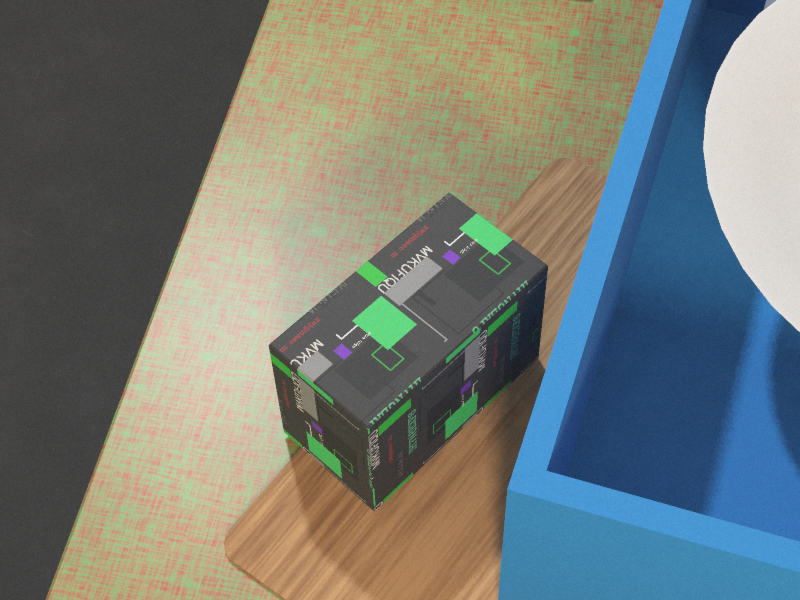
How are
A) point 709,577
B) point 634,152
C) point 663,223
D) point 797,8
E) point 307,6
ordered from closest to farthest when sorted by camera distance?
point 709,577, point 634,152, point 797,8, point 663,223, point 307,6

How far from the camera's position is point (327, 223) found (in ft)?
2.599

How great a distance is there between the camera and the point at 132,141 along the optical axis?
5.567 feet

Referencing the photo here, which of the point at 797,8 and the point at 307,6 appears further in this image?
the point at 307,6

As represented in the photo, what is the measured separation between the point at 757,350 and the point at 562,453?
151 mm

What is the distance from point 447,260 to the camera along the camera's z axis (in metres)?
0.677

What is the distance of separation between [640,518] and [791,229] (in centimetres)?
19.1

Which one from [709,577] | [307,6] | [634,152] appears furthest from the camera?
[307,6]

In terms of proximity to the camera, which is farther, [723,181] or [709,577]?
[723,181]

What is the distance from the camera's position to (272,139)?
82.5 cm

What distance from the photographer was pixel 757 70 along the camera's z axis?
71.2 cm

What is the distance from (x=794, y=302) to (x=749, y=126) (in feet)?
0.308

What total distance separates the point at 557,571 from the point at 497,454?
0.349ft

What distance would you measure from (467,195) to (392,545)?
206 millimetres

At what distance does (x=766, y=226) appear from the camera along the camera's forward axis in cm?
67.9

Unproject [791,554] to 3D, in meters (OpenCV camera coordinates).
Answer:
(0.143, 0.093, 0.551)

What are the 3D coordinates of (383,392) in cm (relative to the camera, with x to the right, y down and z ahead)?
(-0.7, 3.9, 63.9)

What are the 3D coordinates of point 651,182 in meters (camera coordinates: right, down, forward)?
(0.130, -0.061, 0.776)

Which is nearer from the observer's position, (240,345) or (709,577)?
(709,577)

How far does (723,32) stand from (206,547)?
1.359ft

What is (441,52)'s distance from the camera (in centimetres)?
85.8

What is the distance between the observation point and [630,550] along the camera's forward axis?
0.577m

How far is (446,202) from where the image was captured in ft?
2.280
